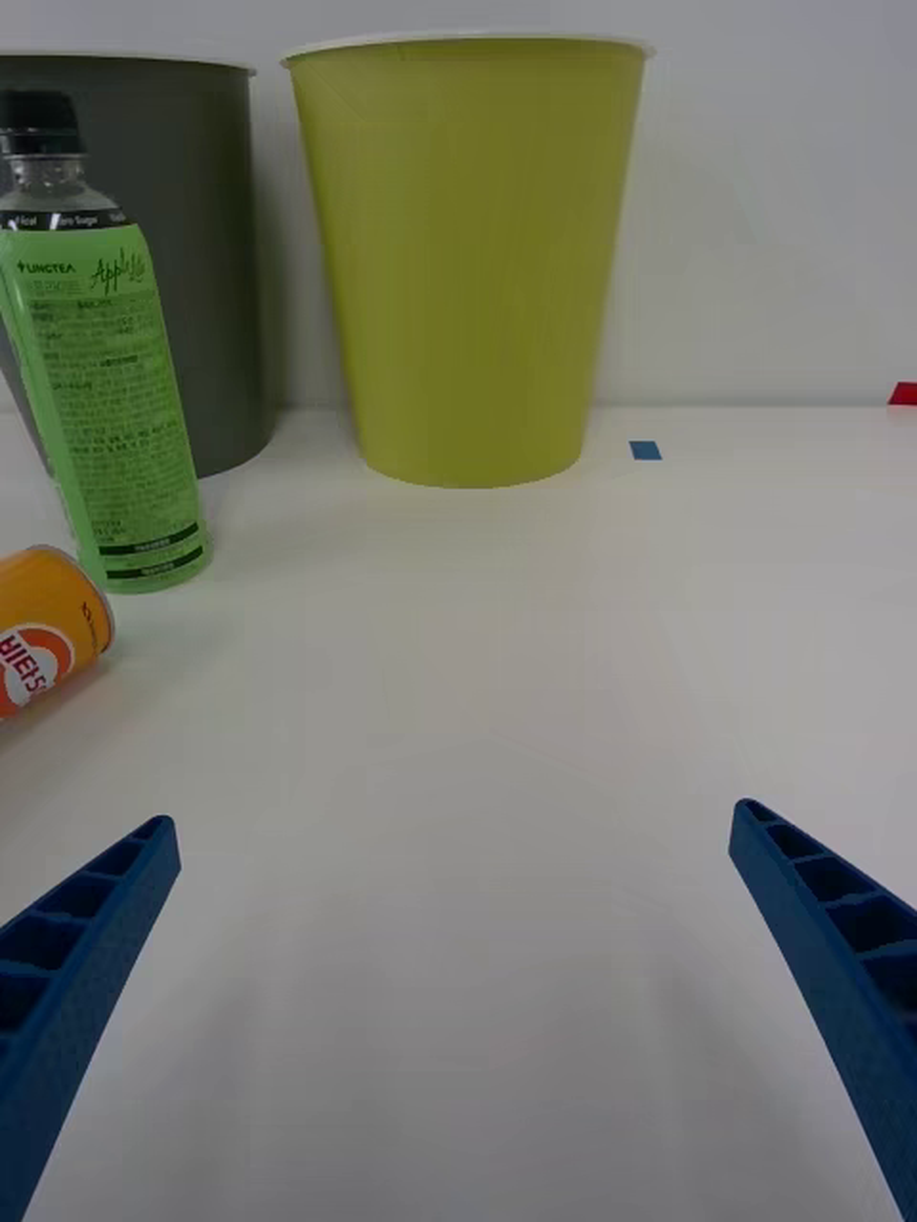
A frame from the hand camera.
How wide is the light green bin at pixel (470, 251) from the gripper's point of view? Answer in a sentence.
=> The width across the light green bin at pixel (470, 251) works out to 6.9 in.
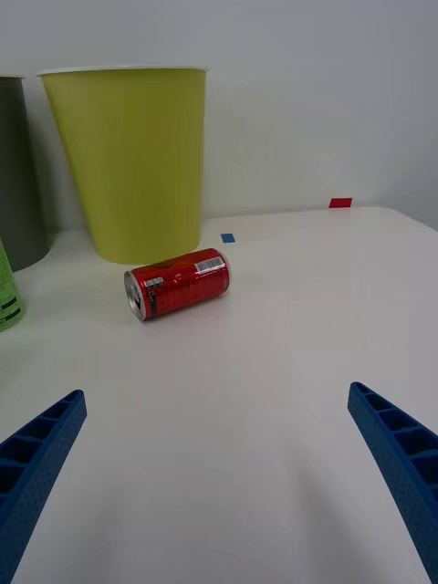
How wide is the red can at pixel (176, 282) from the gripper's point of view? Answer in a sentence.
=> The width across the red can at pixel (176, 282) works out to 2.1 in.
